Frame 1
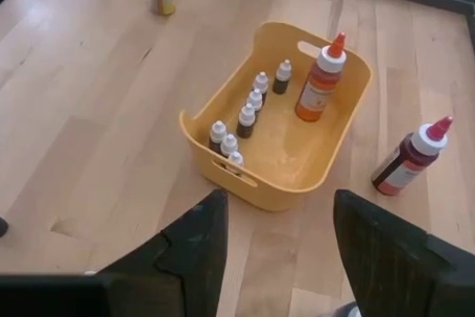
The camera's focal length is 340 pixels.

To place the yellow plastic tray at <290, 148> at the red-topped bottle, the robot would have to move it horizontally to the right in the image.
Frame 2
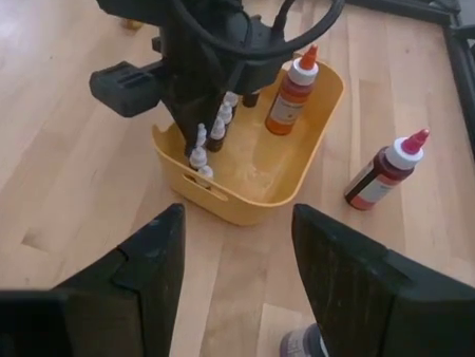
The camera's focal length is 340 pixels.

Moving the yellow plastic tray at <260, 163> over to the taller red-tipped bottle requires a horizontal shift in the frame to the right.
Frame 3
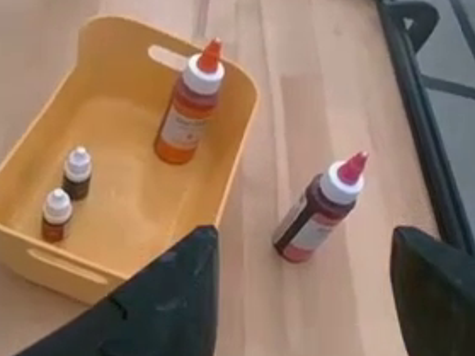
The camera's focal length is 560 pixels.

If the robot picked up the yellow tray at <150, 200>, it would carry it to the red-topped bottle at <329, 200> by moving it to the right in the frame.
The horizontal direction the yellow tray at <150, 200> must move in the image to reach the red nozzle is right.
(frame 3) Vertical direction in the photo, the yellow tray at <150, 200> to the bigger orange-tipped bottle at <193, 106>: up.
